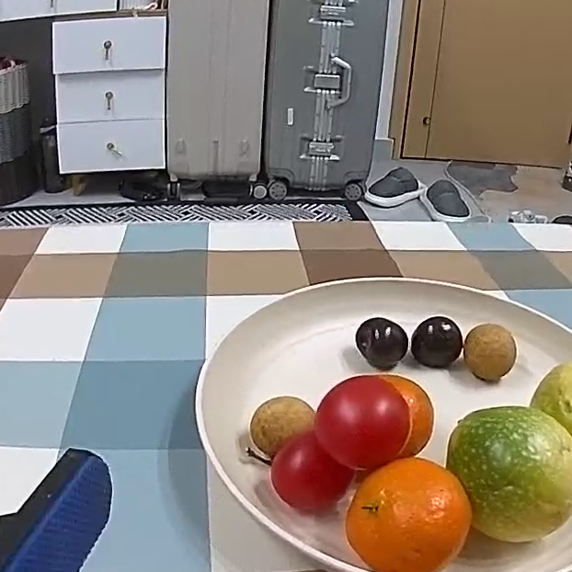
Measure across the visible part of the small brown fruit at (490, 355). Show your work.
True size ≈ 3.1 cm
Endpoints: (490, 324), (490, 381)
Apparent size = 381 − 324 = 57 px
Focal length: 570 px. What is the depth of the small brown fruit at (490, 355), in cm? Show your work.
Depth = focal length × true size / apparent size = 570 × 3.1 / 57 = 31.0 cm
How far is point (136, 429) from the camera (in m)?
0.26
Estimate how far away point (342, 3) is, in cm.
161.3
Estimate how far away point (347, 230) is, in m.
0.49
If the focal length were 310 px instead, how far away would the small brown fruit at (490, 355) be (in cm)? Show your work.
Depth = focal length × true size / apparent size = 310 × 3.1 / 57 = 16.9 cm
